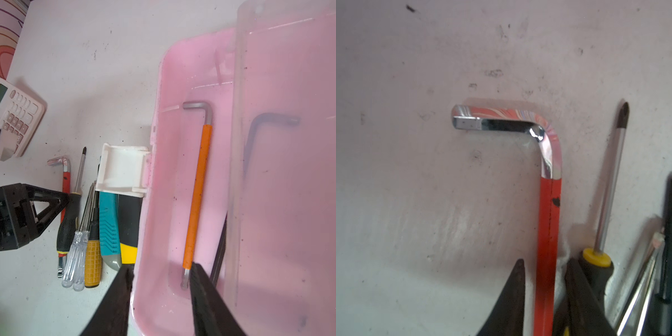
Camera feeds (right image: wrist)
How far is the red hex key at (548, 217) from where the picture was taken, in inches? 3.5 in
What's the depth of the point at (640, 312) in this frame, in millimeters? 97 mm
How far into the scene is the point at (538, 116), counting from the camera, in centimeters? 9.1 cm
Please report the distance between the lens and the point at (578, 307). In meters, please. 0.063 m
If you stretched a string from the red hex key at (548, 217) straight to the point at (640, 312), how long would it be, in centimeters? 8.1 cm
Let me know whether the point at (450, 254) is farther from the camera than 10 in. no
